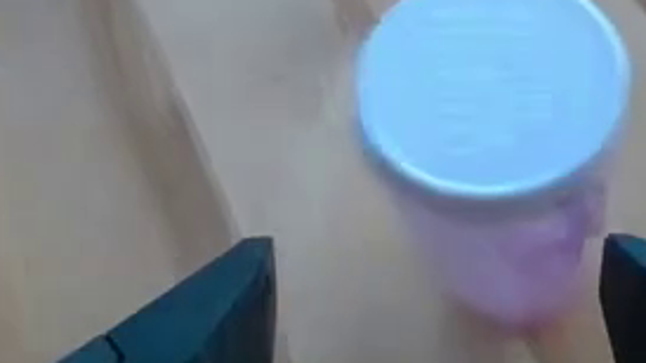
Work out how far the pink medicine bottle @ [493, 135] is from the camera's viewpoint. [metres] Around 0.071 m.
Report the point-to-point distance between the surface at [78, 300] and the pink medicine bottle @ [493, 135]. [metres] Somewhere around 0.102 m.
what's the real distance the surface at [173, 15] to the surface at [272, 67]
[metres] roughly 0.029 m
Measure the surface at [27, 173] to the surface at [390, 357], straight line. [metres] Roughly 0.085 m.
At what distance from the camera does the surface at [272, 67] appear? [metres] The camera is 0.158 m from the surface at [272, 67].
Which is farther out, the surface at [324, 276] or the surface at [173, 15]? The surface at [173, 15] is further away.
